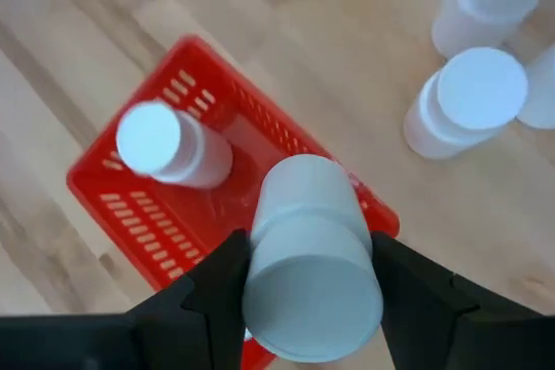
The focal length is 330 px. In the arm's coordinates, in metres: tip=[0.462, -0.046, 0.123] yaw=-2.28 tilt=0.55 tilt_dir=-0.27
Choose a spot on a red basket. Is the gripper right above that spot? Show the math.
Red basket: at (138, 220)
Where the gripper would land: (310, 245)
Offset right in the picture ≈ -0.117 m
Offset up in the picture ≈ 0.013 m
Picture right, in the arm's axes = (cos(yaw), sin(yaw)) = (cos(-2.28), sin(-2.28)) = (-0.651, -0.759)
Picture up, in the arm's axes = (-sin(yaw), cos(yaw)) = (0.759, -0.651)
Move = offset right × picture right + offset up × picture up = -0.117 × (-0.651, -0.759) + 0.013 × (0.759, -0.651) = (0.086, 0.080) m
New position = tip + move = (0.462, -0.046) + (0.086, 0.080) = (0.548, 0.034) m
Length of the move = √(0.086² + 0.080²) = 0.117 m
Lined up (within 0.02 m)? 0.117 ≥ 0.02, so no
